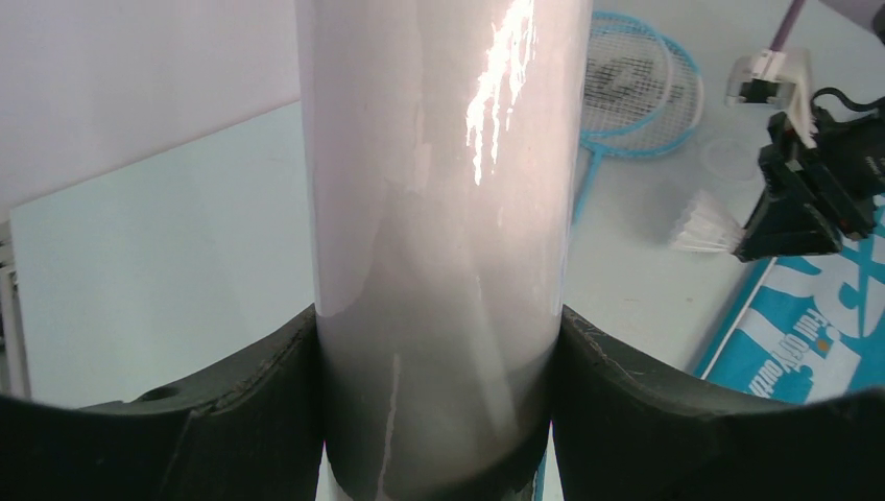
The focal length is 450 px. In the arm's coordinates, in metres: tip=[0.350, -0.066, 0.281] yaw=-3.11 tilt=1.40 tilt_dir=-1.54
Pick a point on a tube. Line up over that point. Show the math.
Tube: pixel (444, 80)
Spot straight below the gripper: (440, 305)
Gap right in the image ≈ 0.003 m
Gap up in the image ≈ 0.005 m
Image right, in the arm's axes = (cos(yaw), sin(yaw)) = (cos(-3.11), sin(-3.11)) = (-1.000, -0.032)
Image up, in the arm's axes = (-sin(yaw), cos(yaw)) = (0.032, -1.000)
Move = gap right · image right + gap up · image up = 0.003 · (-1.000, -0.032) + 0.005 · (0.032, -1.000) = (-0.003, -0.005) m
Target = tip + move = (0.350, -0.066) + (-0.003, -0.005) = (0.347, -0.071) m
Distance to move = √((-0.003)² + (-0.005)²) = 0.006 m
Already lined up (within 0.02 m)? 0.006 < 0.02, so yes
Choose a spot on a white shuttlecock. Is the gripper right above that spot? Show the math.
White shuttlecock: pixel (708, 232)
Spot straight below the gripper: (440, 305)
Gap right in the image ≈ 0.259 m
Gap up in the image ≈ 0.176 m
Image right, in the arm's axes = (cos(yaw), sin(yaw)) = (cos(-3.11), sin(-3.11)) = (-1.000, -0.032)
Image up, in the arm's axes = (-sin(yaw), cos(yaw)) = (0.032, -1.000)
Move = gap right · image right + gap up · image up = 0.259 · (-1.000, -0.032) + 0.176 · (0.032, -1.000) = (-0.253, -0.184) m
Target = tip + move = (0.350, -0.066) + (-0.253, -0.184) = (0.097, -0.250) m
Distance to move = √((-0.253)² + (-0.184)²) = 0.313 m
Lined up (within 0.02 m)? 0.313 ≥ 0.02, so no
